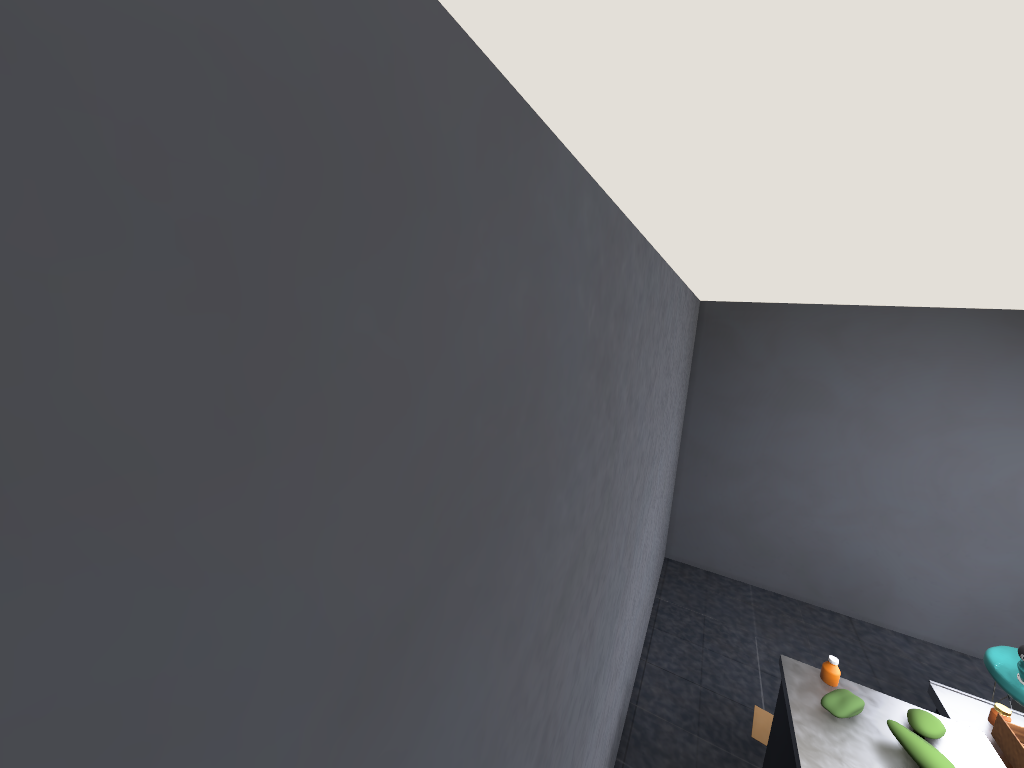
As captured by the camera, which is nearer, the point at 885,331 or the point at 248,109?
the point at 248,109

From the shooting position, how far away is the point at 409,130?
0.24m

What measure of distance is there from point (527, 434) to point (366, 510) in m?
0.24

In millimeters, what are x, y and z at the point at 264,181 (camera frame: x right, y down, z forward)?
(-113, -92, 173)

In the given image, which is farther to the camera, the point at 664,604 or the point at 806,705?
the point at 664,604

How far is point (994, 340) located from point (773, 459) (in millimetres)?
1591

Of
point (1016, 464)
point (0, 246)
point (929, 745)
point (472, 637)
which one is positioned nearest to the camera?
point (0, 246)

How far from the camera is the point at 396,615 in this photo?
294mm

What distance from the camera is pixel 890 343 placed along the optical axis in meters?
2.89

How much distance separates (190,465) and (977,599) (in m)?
4.79

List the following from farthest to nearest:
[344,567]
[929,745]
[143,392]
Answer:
[929,745], [344,567], [143,392]

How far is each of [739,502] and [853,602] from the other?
1.13 m

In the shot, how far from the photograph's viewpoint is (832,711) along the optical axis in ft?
5.16

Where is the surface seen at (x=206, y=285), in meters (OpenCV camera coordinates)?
(-0.128, -0.041, 0.159)

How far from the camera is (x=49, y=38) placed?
11.5 cm

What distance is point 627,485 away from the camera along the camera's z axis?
1200mm

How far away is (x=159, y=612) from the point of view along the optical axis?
159mm

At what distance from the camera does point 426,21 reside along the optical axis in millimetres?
243

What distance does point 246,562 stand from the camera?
18.8cm

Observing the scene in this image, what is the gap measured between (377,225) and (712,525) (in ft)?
13.94

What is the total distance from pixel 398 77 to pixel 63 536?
0.27m

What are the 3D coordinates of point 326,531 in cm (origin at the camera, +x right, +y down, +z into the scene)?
(-11.1, 8.8, 22.7)

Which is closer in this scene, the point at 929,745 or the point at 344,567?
the point at 344,567
